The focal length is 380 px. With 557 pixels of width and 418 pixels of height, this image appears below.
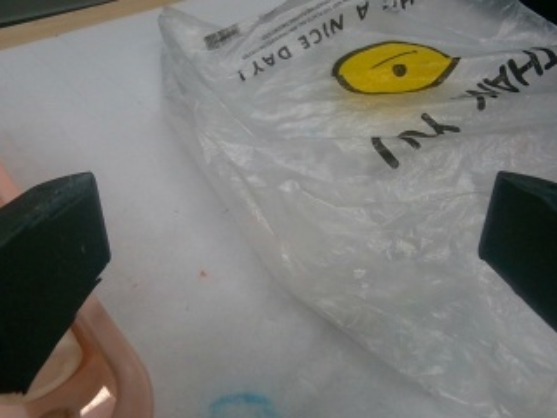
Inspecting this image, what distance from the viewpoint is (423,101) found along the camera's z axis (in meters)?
0.31

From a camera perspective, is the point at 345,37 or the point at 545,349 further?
the point at 345,37

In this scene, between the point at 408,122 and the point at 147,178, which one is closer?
the point at 147,178

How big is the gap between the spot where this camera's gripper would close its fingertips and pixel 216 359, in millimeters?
98

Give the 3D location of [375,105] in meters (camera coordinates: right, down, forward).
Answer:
(0.077, -0.082, 0.301)

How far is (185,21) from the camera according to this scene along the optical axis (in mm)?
386

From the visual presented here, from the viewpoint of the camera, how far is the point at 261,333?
6.94 inches

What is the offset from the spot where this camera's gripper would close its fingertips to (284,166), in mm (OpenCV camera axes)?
(0, -24, 143)

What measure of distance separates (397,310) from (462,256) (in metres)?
0.05

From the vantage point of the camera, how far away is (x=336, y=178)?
0.807ft

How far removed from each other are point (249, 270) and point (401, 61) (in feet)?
0.82

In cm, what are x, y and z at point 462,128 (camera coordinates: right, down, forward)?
(14.0, -6.2, 28.9)

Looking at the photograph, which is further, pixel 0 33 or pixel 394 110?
pixel 0 33

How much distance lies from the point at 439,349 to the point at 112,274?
164 mm

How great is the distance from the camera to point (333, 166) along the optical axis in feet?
0.83

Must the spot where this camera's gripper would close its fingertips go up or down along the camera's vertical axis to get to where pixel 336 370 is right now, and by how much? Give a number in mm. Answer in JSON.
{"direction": "down", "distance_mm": 76}

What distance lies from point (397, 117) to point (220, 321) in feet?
0.68

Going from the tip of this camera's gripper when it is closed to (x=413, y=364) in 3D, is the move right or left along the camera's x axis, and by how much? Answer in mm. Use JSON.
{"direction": "right", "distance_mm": 57}

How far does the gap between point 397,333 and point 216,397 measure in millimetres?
88

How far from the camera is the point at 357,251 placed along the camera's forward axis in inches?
8.22

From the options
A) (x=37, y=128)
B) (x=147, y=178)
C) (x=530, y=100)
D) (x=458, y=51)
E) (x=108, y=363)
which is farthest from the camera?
(x=458, y=51)

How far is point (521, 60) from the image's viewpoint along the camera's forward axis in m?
0.36

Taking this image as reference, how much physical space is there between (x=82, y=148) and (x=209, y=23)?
0.702 feet

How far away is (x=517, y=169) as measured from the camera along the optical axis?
26.0cm

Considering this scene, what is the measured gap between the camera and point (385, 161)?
25.9 centimetres

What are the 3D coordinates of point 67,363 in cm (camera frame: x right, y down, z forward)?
(-8.3, 6.0, 14.5)

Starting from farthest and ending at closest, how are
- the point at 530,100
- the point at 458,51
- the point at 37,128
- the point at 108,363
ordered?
the point at 458,51, the point at 530,100, the point at 37,128, the point at 108,363
